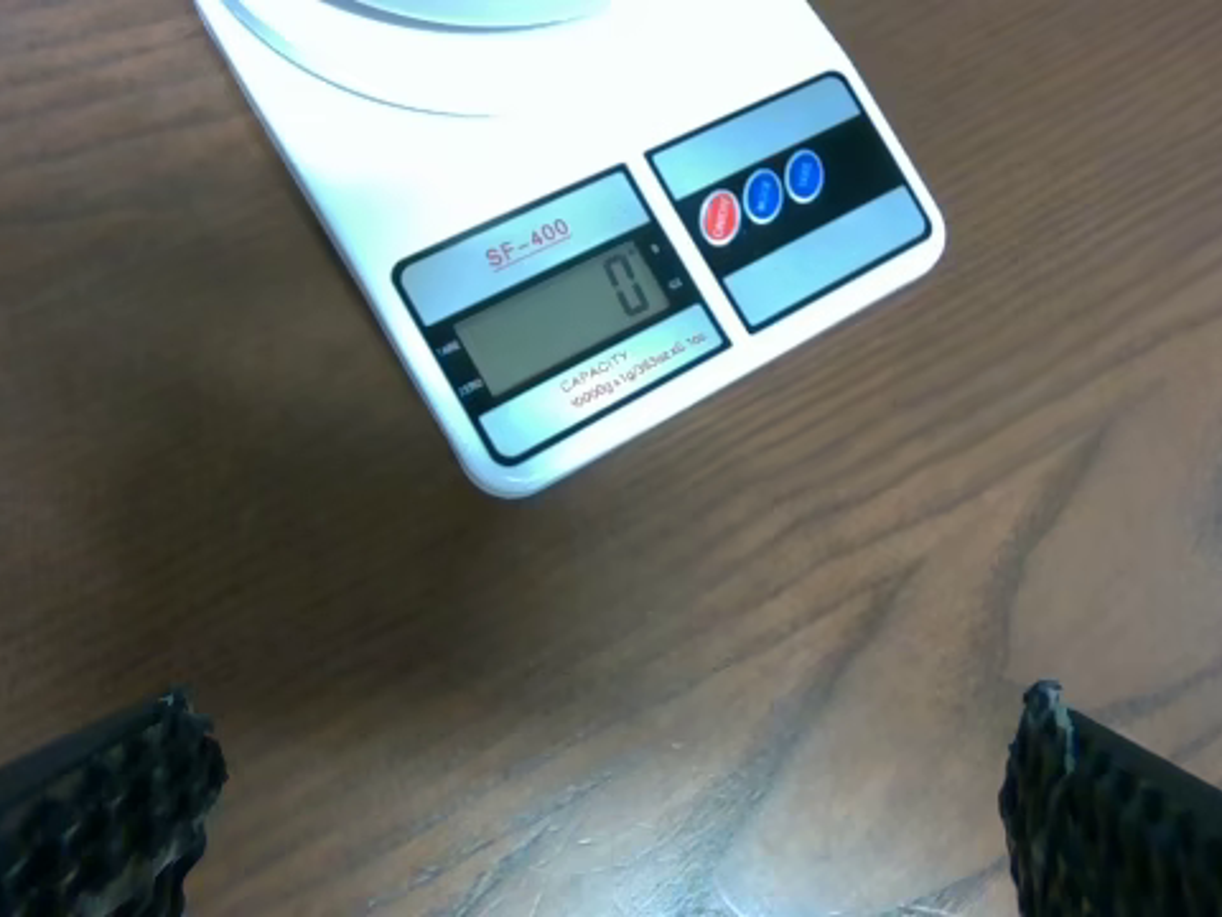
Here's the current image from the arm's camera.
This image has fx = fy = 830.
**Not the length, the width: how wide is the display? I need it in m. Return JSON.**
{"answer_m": 0.020}

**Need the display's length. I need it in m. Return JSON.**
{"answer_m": 0.050}

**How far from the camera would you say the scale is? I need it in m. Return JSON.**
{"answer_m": 0.211}

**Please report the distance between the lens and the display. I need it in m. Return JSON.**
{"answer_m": 0.205}

